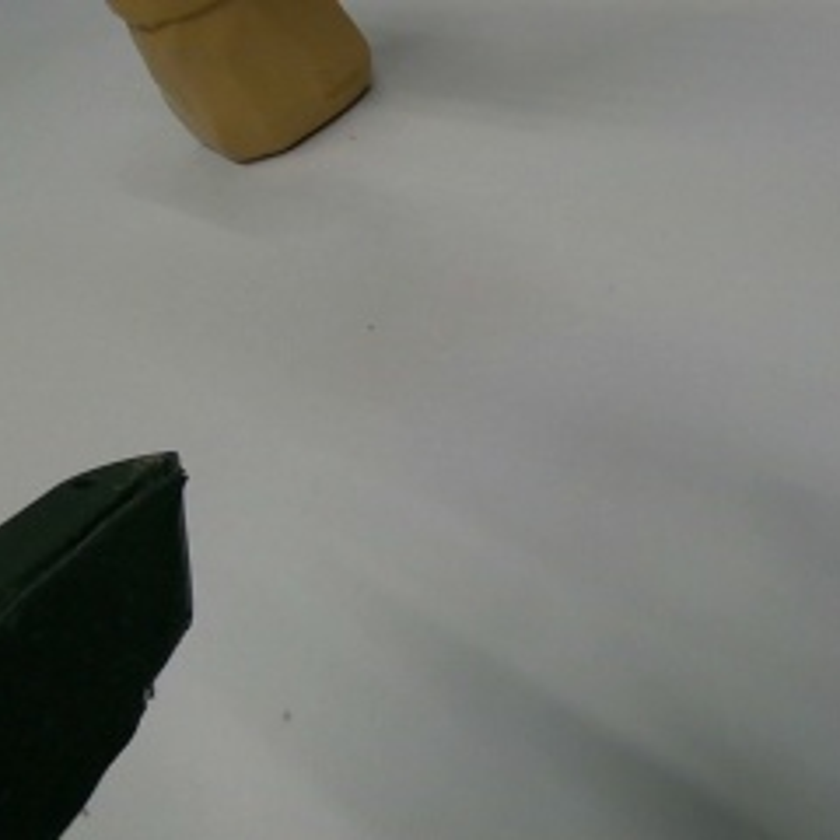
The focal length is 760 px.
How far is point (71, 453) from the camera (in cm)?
22.5
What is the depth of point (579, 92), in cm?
27.5
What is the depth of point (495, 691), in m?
0.147
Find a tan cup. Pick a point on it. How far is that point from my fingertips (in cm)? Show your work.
Where the fingertips would meet: pixel (542, 464), depth ≈ 11.2 cm
Tan cup: pixel (257, 61), depth ≈ 27.5 cm
Ahead = object depth - fingertip depth = 27.5 - 11.2 = 16.3 cm
Right of the fingertips ≈ -9.0 cm
Down from the fingertips ≈ -13.7 cm
Distance = √(ahead² + right² + down²) = √(16.3² + (-9.0)² + (-13.7)²) = 23.1 cm
